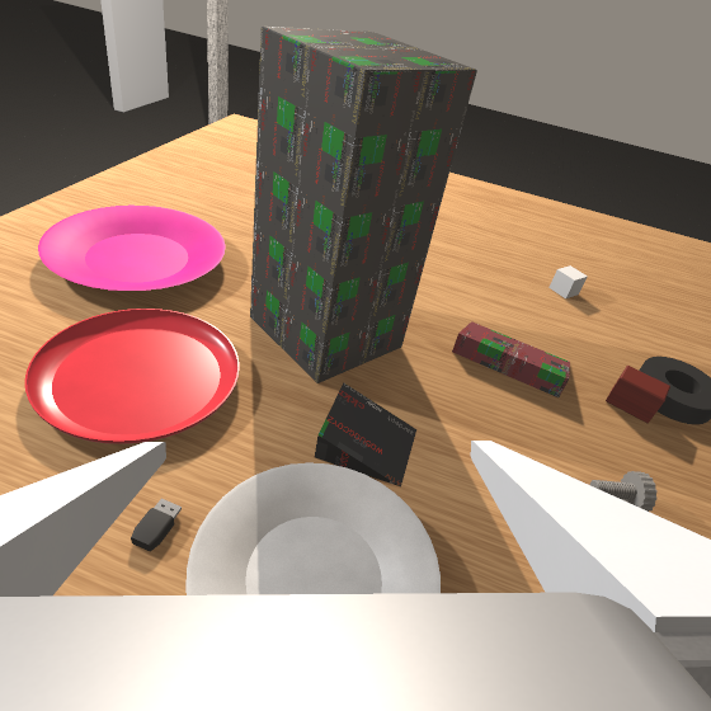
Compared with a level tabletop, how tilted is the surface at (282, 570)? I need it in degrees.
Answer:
0°
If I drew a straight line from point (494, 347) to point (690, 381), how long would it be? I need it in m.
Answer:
0.193 m
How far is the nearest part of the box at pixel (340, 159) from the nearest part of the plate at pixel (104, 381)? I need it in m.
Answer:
0.041 m
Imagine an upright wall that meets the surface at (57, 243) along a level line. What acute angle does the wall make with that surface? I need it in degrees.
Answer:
67°
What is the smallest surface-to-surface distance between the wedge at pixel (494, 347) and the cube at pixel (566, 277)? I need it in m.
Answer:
0.122 m
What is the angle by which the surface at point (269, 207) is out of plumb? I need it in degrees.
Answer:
0°
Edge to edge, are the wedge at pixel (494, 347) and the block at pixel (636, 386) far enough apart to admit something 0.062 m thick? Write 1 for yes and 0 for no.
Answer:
0
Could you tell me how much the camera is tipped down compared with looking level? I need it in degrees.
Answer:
39°
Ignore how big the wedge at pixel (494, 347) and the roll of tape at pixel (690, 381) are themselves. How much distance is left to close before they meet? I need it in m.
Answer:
0.061 m
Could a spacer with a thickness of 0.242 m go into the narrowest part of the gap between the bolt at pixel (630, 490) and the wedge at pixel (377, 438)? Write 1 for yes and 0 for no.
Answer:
0
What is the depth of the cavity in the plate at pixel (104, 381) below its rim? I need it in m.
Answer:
0.010 m
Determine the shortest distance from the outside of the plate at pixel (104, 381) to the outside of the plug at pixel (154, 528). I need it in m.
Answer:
0.044 m
